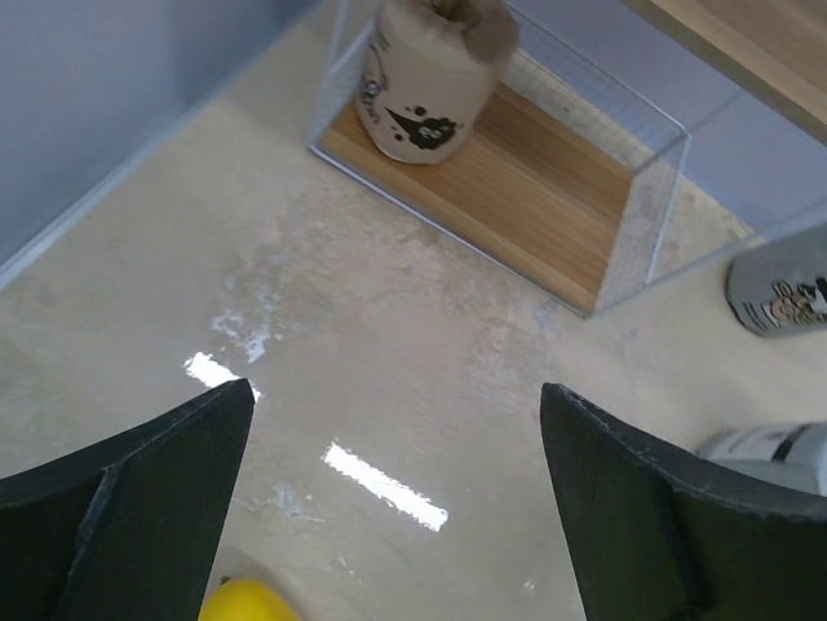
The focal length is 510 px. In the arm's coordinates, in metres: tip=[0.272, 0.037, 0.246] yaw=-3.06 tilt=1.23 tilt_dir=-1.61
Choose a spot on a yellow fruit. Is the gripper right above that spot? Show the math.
Yellow fruit: pixel (239, 600)
Going straight down, the gripper lands at: (301, 462)
Offset right in the picture ≈ -0.033 m
Offset up in the picture ≈ -0.080 m
Picture right, in the arm's axes = (cos(yaw), sin(yaw)) = (cos(-3.06), sin(-3.06)) = (-0.997, -0.082)
Picture up, in the arm's axes = (-sin(yaw), cos(yaw)) = (0.082, -0.997)
Move = offset right * picture right + offset up * picture up = -0.033 * (-0.997, -0.082) + (-0.080) * (0.082, -0.997) = (0.026, 0.082) m
New position = tip + move = (0.272, 0.037) + (0.026, 0.082) = (0.298, 0.119) m
Length of the move = sqrt(0.026^2 + 0.082^2) = 0.086 m
Lined up (within 0.02 m)? 0.086 >= 0.02, so no
